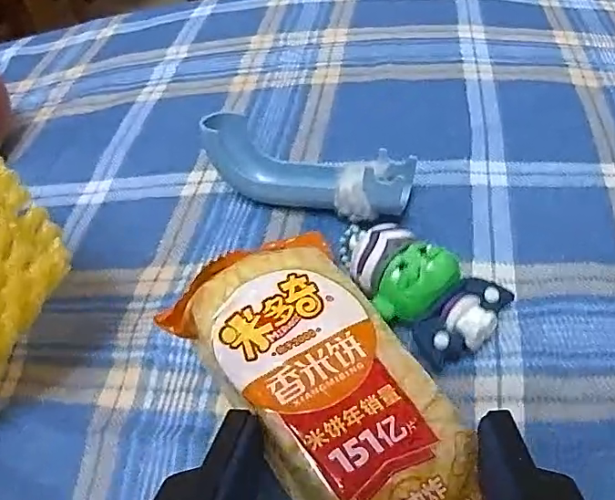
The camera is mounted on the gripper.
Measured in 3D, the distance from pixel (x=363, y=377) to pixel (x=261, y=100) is 16 centimeters.
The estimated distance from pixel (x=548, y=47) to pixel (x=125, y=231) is 20 centimeters.
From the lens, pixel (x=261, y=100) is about 24 centimeters away.
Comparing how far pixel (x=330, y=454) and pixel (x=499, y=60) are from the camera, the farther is pixel (x=499, y=60).
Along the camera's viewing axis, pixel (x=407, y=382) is 12 centimeters out.
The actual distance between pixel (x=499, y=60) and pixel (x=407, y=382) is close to 17 centimeters.
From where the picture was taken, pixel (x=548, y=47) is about 24 centimeters away.
